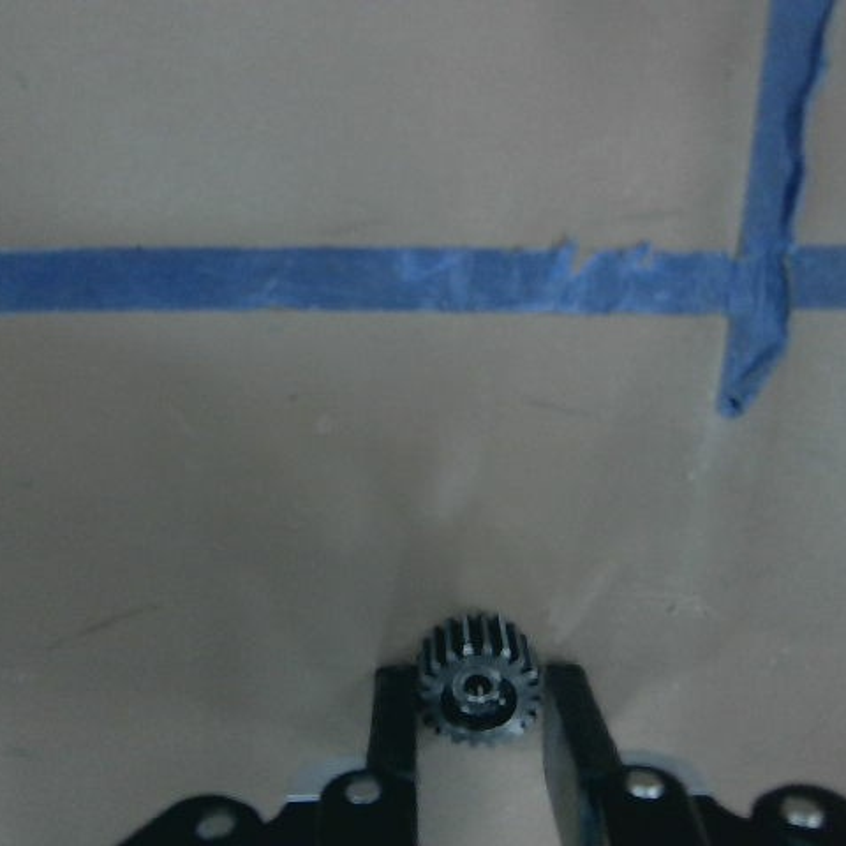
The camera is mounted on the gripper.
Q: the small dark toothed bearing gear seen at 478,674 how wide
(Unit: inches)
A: around 0.9in
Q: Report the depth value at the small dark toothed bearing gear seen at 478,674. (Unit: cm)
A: around 14.6cm
